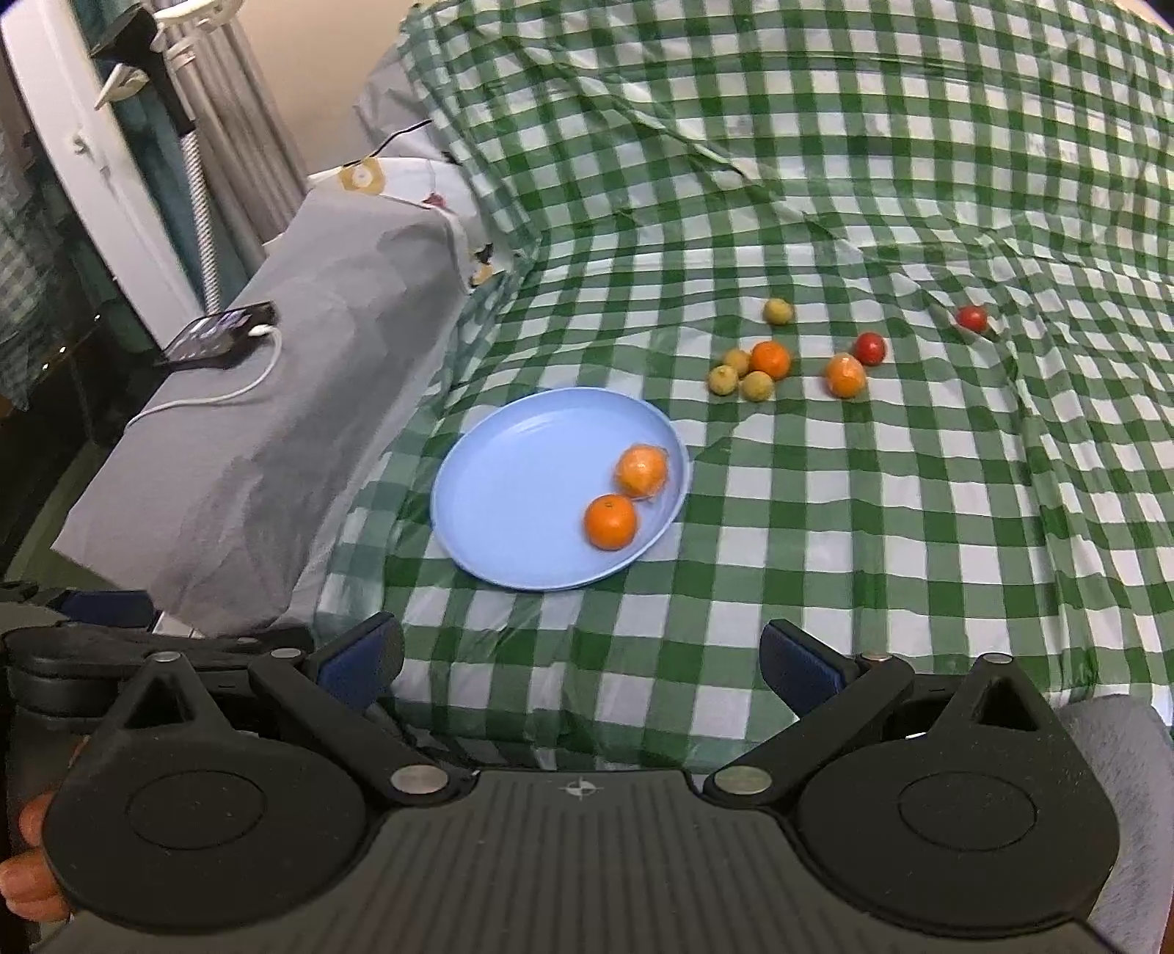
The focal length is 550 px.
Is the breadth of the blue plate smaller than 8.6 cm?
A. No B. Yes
A.
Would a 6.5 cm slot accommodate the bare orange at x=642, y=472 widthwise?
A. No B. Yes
B.
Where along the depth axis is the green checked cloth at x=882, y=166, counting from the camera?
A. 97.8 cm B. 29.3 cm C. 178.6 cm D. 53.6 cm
D.
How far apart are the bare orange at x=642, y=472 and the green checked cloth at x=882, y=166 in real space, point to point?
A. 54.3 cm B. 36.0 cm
A.
